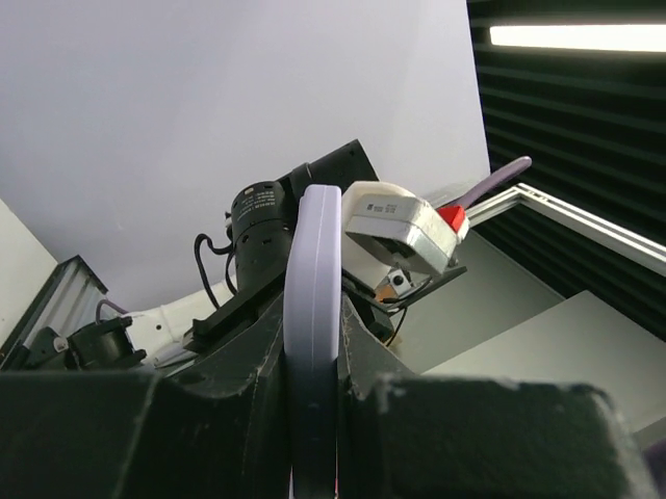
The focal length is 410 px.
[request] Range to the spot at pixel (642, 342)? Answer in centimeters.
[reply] That's 254.5 cm.
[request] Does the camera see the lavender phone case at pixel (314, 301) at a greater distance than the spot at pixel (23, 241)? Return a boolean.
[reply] false
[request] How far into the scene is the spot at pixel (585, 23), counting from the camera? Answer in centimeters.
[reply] Approximately 192.0 cm.
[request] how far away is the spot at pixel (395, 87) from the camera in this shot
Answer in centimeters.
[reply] Roughly 83.5 cm.
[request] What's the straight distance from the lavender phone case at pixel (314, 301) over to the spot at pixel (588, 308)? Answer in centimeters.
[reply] Looks like 330.2 cm.
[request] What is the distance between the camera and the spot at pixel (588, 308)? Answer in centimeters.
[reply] 283.1 cm from the camera.
